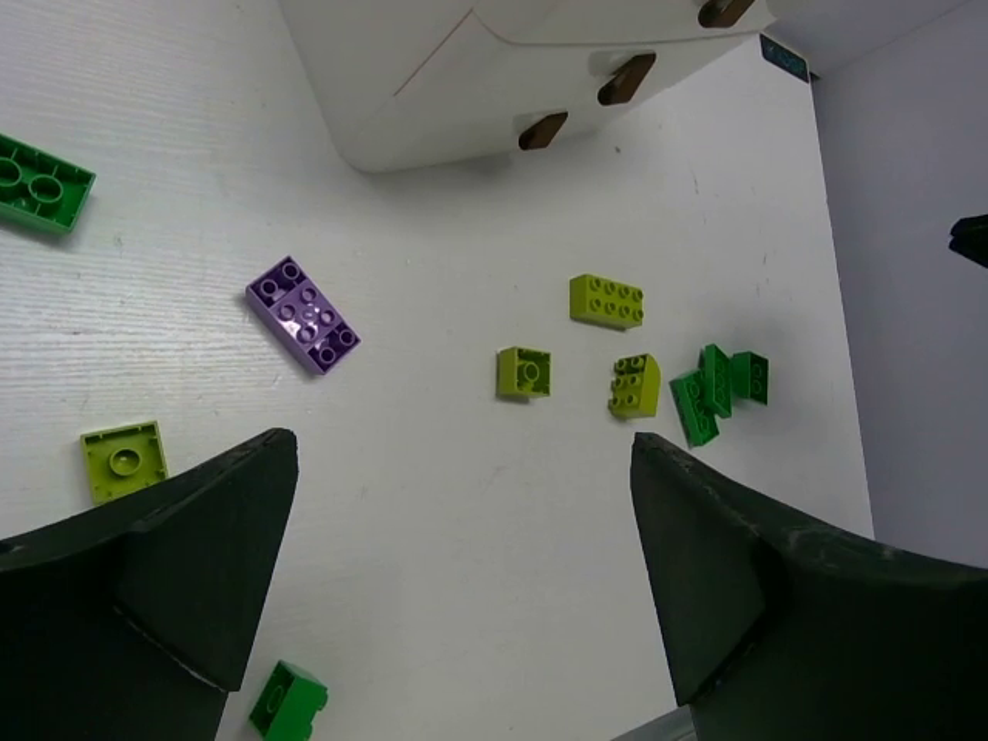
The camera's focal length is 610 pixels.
<question>If I want a cropped picture showing the larger yellow-green brick located at 602,301 without the purple lego located at 286,300, should I cut from the right or left side?</question>
<answer>Left</answer>
<question>Consider two statements: the larger yellow-green brick located at 602,301 is to the right of the purple lego located at 286,300, and the larger yellow-green brick located at 602,301 is to the left of the purple lego located at 286,300. Which statement holds, the first claim or the second claim?</question>
<answer>The first claim</answer>
